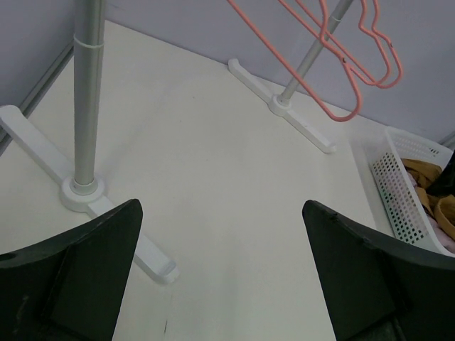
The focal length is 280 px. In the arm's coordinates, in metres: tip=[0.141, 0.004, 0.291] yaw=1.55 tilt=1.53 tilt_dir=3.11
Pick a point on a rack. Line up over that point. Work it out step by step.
Rack: pixel (85, 192)
Spot straight below the gripper: (148, 313)
Error right in the image ≈ -0.119 m
Error up in the image ≈ 0.141 m
Image right, in the arm's axes = (cos(yaw), sin(yaw)) = (cos(1.55), sin(1.55)) = (0.021, 1.000)
Image up, in the arm's axes = (-sin(yaw), cos(yaw)) = (-1.000, 0.021)
Move = error right · image right + error up · image up = -0.119 · (0.021, 1.000) + 0.141 · (-1.000, 0.021) = (-0.143, -0.116) m
New position = tip + move = (0.141, 0.004) + (-0.143, -0.116) = (-0.002, -0.112) m
Distance to move = √((-0.143)² + (-0.116)²) = 0.184 m
Lined up before moving (within 0.02 m)? 0.184 ≥ 0.02, so no
